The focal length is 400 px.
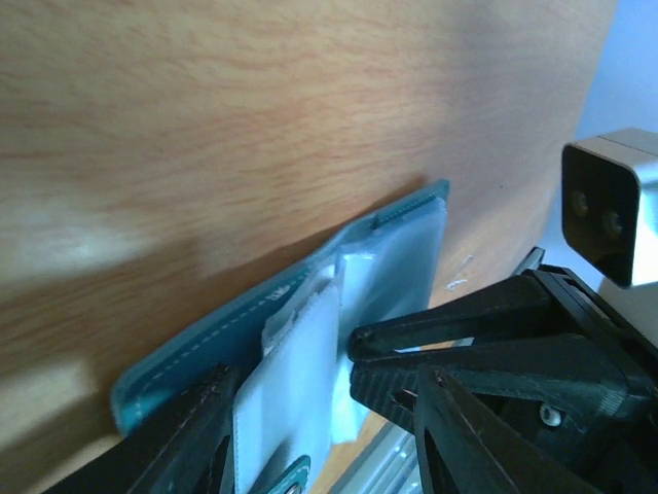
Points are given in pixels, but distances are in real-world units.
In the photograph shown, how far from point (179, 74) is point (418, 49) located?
0.096m

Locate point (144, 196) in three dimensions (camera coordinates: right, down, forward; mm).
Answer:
(-35, -9, 77)

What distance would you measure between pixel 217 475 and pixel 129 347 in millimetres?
32

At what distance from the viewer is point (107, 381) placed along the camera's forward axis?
0.083 meters

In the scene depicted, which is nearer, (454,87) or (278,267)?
(278,267)

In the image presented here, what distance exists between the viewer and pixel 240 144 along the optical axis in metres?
0.091

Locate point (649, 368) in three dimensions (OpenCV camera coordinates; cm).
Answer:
(10.6, 4.1, 13.1)

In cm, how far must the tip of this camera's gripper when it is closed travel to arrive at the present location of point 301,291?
2.8

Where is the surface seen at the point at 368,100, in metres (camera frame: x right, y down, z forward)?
(0.013, -0.045, 0.125)

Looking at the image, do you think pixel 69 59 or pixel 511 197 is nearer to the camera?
pixel 69 59

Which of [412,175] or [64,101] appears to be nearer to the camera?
[64,101]

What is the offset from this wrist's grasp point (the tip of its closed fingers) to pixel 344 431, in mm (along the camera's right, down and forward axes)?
(8, 46, 76)

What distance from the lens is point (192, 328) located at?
0.311 ft

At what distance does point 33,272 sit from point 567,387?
5.35 inches

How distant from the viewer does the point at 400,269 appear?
16.0cm

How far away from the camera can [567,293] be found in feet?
0.522

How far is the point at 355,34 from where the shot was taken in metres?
0.111

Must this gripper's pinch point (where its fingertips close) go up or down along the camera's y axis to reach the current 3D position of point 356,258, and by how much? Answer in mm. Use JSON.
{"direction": "up", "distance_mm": 29}

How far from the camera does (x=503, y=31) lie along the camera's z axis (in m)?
0.199

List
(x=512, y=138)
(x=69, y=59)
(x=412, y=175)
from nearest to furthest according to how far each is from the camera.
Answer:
(x=69, y=59) < (x=412, y=175) < (x=512, y=138)

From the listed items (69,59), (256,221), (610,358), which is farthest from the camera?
(610,358)

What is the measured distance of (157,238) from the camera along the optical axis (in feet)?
0.269

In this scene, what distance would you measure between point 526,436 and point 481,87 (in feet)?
0.519

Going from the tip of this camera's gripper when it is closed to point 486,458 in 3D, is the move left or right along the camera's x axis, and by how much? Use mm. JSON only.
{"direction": "right", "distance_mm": 23}

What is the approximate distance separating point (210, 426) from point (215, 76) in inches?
2.69

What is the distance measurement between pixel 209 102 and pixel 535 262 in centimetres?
62.4

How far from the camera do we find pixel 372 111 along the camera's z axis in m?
0.130
